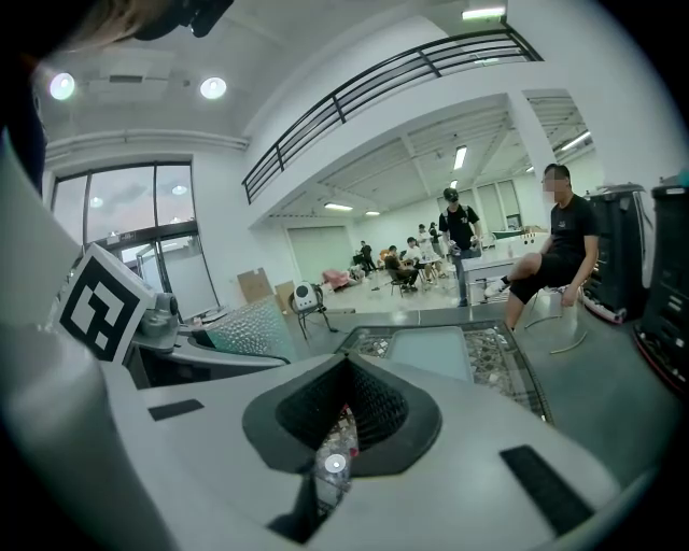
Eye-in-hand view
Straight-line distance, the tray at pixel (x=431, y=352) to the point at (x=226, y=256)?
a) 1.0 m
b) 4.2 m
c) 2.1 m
b
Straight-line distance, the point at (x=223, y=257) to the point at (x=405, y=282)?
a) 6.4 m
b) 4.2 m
b
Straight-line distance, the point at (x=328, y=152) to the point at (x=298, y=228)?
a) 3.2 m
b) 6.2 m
a
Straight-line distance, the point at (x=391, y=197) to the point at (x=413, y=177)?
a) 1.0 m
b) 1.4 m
b
